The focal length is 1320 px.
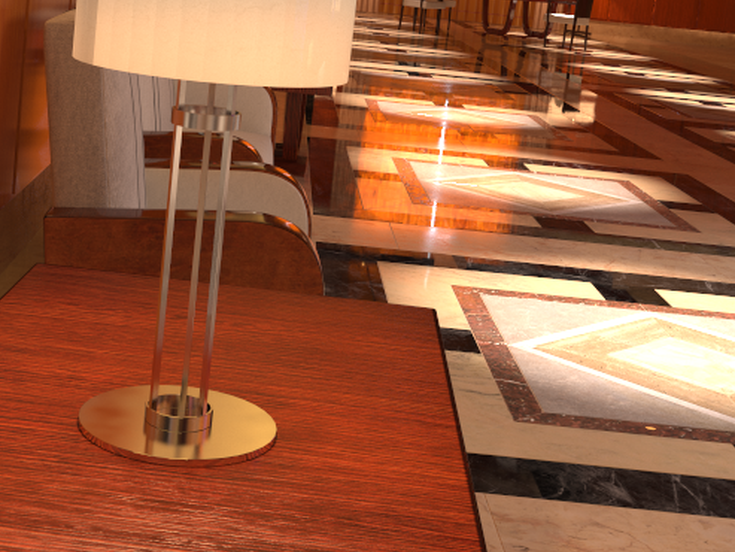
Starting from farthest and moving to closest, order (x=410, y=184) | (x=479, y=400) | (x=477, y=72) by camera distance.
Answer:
(x=477, y=72)
(x=410, y=184)
(x=479, y=400)

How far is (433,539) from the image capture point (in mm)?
1474

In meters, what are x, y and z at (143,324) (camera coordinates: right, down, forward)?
(-0.35, 0.08, 2.08)

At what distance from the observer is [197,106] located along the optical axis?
163cm

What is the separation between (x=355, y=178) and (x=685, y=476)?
3640mm

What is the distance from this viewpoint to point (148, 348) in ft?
6.47

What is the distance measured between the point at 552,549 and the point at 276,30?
1.64 metres

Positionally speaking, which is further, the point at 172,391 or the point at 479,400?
the point at 479,400

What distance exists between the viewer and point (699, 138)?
32.8 feet

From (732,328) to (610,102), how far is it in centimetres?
757

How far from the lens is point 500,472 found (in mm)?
3137

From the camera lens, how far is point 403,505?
155 cm

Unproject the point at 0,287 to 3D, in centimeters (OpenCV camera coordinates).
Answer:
(-114, 4, 407)

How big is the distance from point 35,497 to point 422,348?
84 centimetres

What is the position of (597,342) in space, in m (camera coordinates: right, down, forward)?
(0.72, 0.20, 4.29)

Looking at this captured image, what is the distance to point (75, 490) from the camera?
4.83ft

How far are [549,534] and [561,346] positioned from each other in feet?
4.59

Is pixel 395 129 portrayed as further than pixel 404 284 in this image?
Yes

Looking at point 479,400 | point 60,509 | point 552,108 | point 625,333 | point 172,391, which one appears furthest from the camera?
point 552,108

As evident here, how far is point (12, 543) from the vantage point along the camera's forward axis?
1.33 metres

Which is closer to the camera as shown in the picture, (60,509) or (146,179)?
(60,509)

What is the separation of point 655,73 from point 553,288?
11.7 metres

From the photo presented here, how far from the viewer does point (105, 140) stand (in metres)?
2.65
